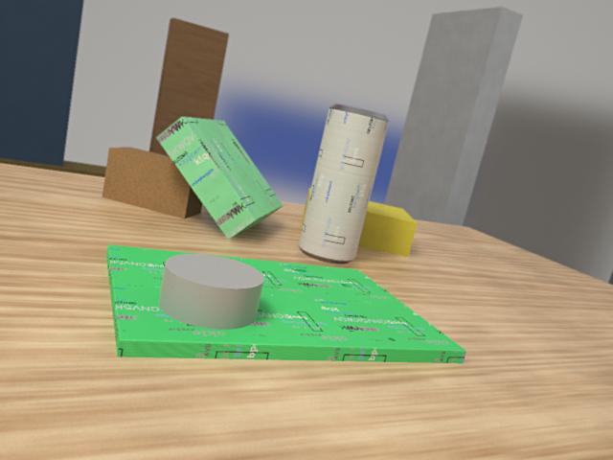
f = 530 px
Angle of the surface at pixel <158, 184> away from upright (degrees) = 0
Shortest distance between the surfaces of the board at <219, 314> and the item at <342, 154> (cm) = 3.4
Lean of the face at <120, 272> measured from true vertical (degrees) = 90
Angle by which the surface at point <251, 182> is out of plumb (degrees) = 49
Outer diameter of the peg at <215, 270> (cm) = 5.3
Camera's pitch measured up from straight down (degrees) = 78
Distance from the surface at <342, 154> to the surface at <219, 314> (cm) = 22.3
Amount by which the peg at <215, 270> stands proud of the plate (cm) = 2.2
